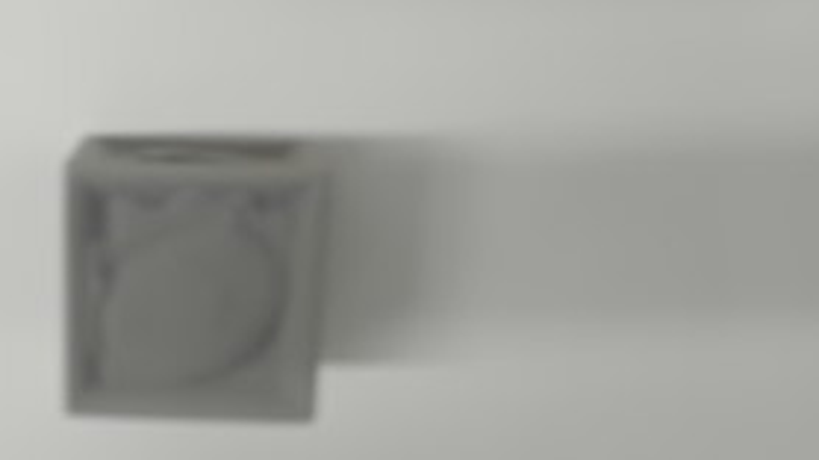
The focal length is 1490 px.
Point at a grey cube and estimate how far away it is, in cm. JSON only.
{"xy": [192, 234], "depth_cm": 30.2}
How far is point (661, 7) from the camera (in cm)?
33.7
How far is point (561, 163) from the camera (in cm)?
34.8
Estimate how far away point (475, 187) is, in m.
0.350
